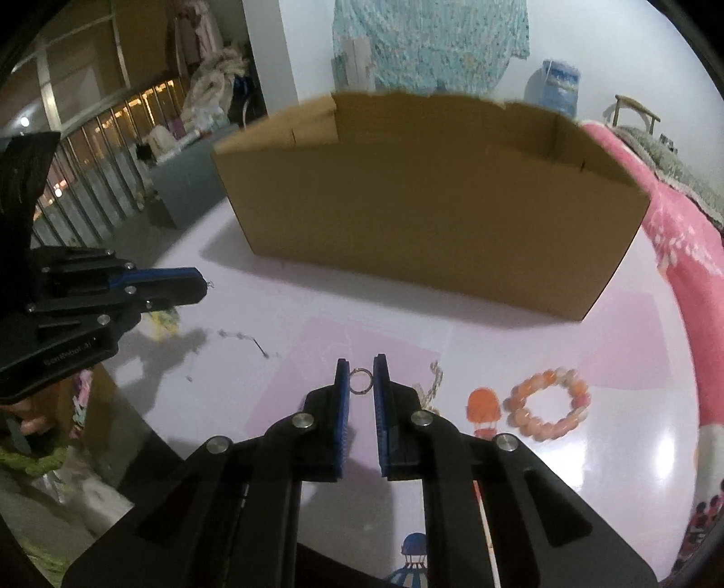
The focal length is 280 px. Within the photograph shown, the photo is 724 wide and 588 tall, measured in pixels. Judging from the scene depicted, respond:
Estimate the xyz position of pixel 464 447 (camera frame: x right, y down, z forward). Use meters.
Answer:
(0.028, 0.041, 0.064)

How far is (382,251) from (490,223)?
0.07 meters

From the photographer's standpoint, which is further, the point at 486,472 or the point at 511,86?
the point at 511,86

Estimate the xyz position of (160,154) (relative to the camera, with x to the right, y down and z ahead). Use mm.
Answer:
(-1107, -802, 1099)

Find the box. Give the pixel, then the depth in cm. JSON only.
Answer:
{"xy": [430, 217], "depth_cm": 14.3}

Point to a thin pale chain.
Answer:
(433, 385)

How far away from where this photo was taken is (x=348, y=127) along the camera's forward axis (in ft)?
1.02

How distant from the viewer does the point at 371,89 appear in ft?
4.89

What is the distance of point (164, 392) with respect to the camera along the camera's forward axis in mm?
162

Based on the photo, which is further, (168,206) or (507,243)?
(168,206)

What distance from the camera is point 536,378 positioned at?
0.448ft

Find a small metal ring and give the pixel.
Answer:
[360, 380]

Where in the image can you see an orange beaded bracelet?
[550,404]

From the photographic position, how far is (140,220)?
1.50 meters

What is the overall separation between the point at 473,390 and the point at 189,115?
1930 millimetres

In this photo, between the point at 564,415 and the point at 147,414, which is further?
the point at 147,414

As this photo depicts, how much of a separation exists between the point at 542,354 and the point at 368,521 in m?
0.14

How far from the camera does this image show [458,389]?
146 millimetres

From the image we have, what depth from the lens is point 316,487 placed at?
0.393 ft

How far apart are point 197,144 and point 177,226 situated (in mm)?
455

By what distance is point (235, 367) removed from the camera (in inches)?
6.80
